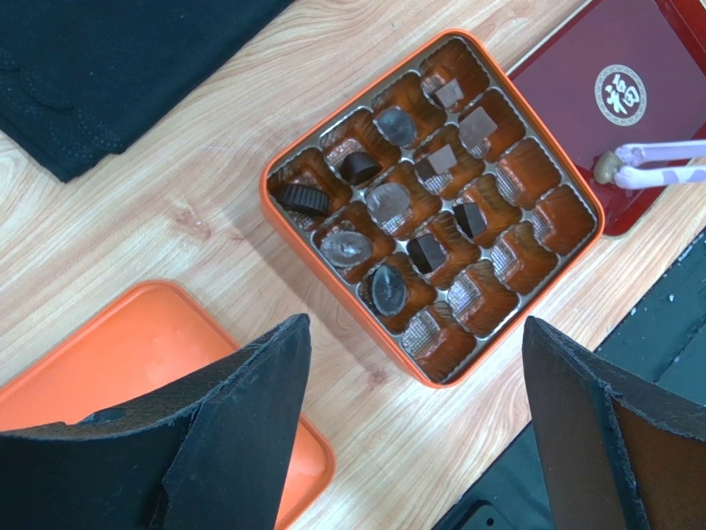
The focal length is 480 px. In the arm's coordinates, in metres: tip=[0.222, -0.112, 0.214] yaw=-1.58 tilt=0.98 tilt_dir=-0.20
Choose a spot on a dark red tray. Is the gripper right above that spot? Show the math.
Dark red tray: pixel (658, 37)
Spot straight below the gripper: (340, 316)
Offset right in the image ≈ 0.288 m
Offset up in the image ≈ 0.262 m
Image right, in the arm's axes = (cos(yaw), sin(yaw)) = (cos(-1.58), sin(-1.58)) = (-0.009, -1.000)
Image up, in the arm's axes = (-sin(yaw), cos(yaw)) = (1.000, -0.009)
Move = offset right × image right + offset up × image up = 0.288 × (-0.009, -1.000) + 0.262 × (1.000, -0.009) = (0.259, -0.290) m
Target = tip + move = (0.222, -0.112) + (0.259, -0.290) = (0.481, -0.402) m
Distance to move = √(0.259² + (-0.290)²) = 0.389 m
Lined up (within 0.02 m)? 0.389 ≥ 0.02, so no
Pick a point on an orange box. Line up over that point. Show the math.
Orange box: pixel (515, 175)
Spot straight below the gripper: (340, 316)
Offset right in the image ≈ 0.124 m
Offset up in the image ≈ 0.107 m
Image right, in the arm's axes = (cos(yaw), sin(yaw)) = (cos(-1.58), sin(-1.58)) = (-0.009, -1.000)
Image up, in the arm's axes = (-sin(yaw), cos(yaw)) = (1.000, -0.009)
Move = offset right × image right + offset up × image up = 0.124 × (-0.009, -1.000) + 0.107 × (1.000, -0.009) = (0.106, -0.125) m
Target = tip + move = (0.222, -0.112) + (0.106, -0.125) = (0.328, -0.237) m
Distance to move = √(0.106² + (-0.125)²) = 0.164 m
Already lined up (within 0.02 m)? 0.164 ≥ 0.02, so no
